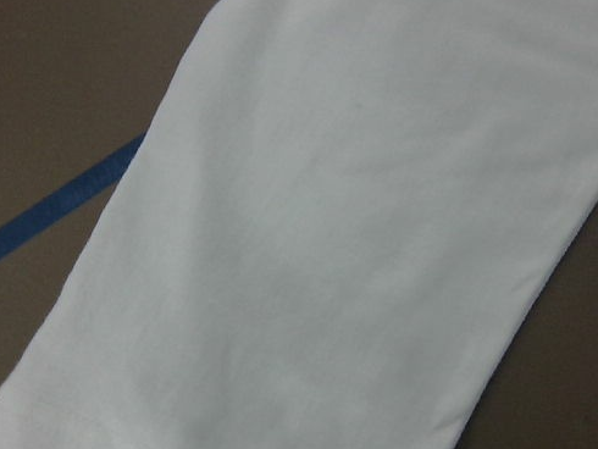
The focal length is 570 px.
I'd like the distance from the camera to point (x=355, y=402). I'd estimate 17.0 centimetres.
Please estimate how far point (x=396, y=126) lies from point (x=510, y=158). They're about 4.0 centimetres apart.
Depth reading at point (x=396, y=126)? Maybe 19.8 centimetres.
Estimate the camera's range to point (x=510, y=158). Roughly 19.3 centimetres from the viewpoint.
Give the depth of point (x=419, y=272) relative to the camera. Somewhere near 18.2 centimetres.
